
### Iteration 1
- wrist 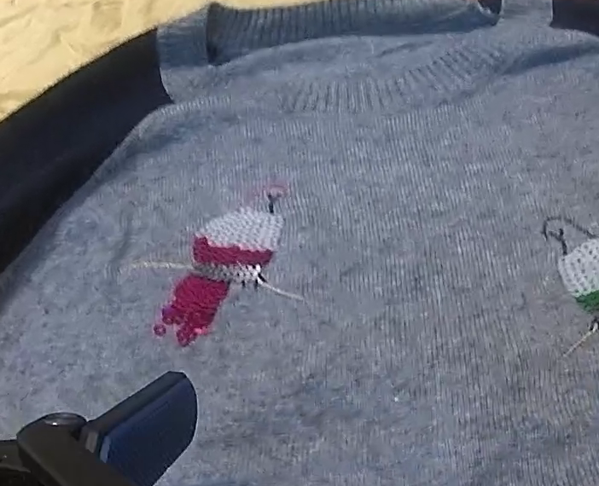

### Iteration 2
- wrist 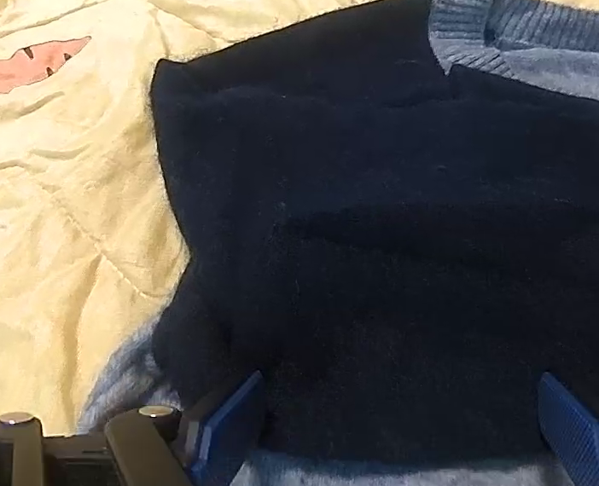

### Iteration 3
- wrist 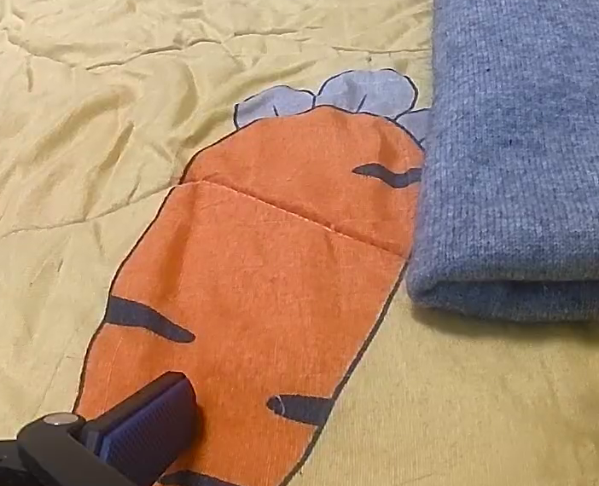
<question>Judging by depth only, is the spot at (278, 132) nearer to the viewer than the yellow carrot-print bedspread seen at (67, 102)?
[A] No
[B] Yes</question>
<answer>B</answer>
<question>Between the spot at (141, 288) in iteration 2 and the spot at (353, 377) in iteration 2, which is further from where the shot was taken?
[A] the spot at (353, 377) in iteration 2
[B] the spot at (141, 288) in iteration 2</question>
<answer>B</answer>
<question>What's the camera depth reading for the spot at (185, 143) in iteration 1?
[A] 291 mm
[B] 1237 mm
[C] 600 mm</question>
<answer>A</answer>
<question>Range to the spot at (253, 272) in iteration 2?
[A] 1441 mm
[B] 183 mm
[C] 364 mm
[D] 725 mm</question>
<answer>B</answer>
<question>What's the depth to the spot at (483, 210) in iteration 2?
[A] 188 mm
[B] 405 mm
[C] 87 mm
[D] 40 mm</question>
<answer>A</answer>
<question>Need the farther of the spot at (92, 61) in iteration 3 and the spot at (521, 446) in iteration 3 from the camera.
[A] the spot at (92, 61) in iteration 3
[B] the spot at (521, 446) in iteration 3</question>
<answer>A</answer>
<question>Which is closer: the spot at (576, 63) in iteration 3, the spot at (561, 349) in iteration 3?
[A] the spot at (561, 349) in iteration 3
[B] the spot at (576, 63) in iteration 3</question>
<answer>A</answer>
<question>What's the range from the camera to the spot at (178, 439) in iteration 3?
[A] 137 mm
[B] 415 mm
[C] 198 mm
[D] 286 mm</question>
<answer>A</answer>
